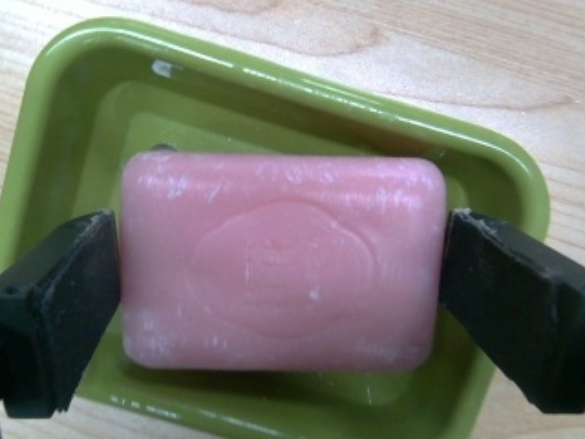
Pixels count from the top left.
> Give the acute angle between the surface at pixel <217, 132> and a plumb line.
69°
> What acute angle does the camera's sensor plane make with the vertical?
82°
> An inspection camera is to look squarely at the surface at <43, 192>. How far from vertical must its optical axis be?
80°
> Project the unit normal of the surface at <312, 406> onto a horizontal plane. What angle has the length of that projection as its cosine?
4°
